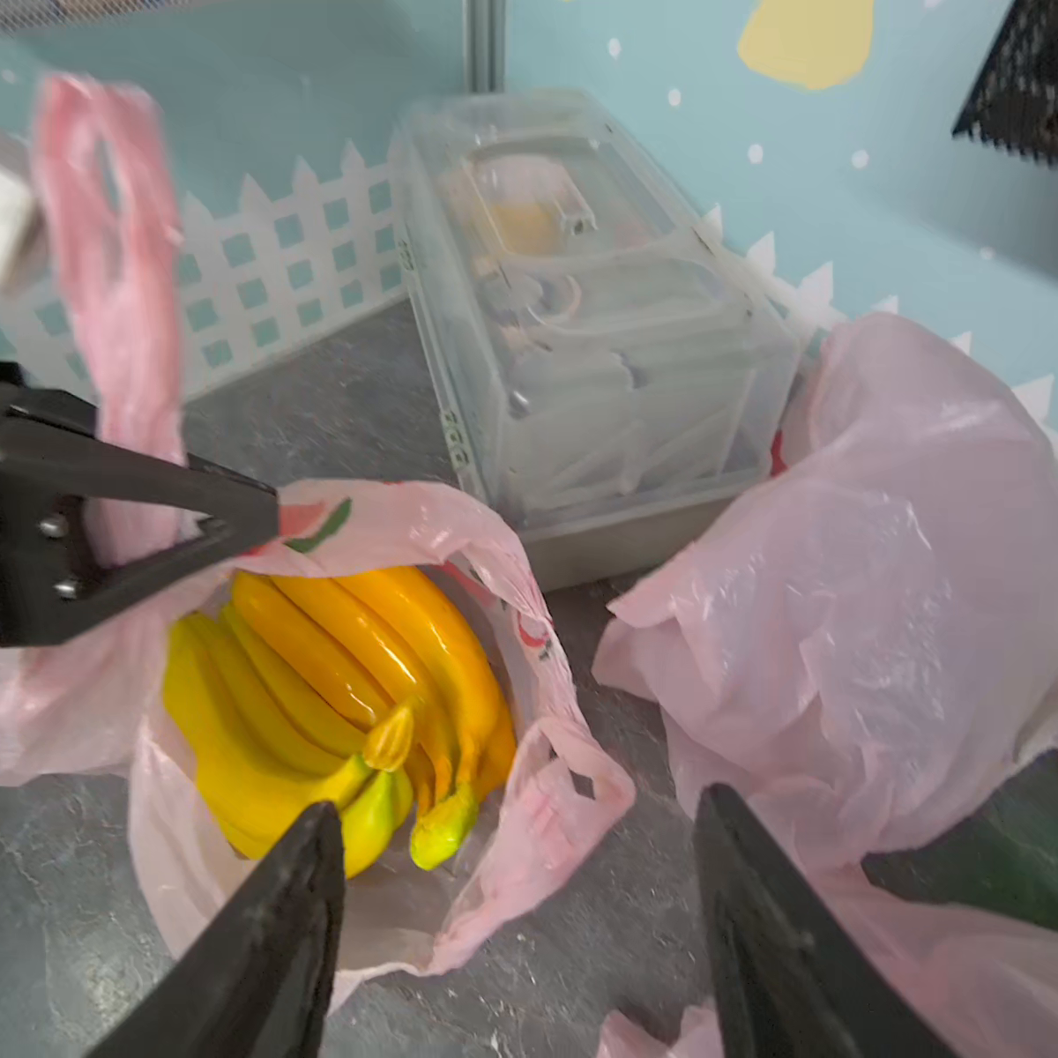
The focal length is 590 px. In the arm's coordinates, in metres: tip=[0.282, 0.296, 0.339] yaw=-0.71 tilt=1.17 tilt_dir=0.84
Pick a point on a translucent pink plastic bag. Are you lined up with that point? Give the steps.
Translucent pink plastic bag: pixel (63, 723)
Going straight down, the gripper lands at: (487, 1004)
Offset right in the picture ≈ -0.158 m
Offset up in the picture ≈ 0.061 m
Picture right, in the arm's axes = (cos(yaw), sin(yaw)) = (cos(-0.71), sin(-0.71)) = (0.758, -0.652)
Picture up, in the arm's axes = (-sin(yaw), cos(yaw)) = (0.652, 0.758)
Move = offset right · picture right + offset up · picture up = -0.158 · (0.758, -0.652) + 0.061 · (0.652, 0.758) = (-0.080, 0.149) m
Target = tip + move = (0.282, 0.296) + (-0.080, 0.149) = (0.202, 0.445) m
Length of the move = √((-0.080)² + 0.149²) = 0.169 m
Lined up (within 0.02 m)? 0.169 ≥ 0.02, so no
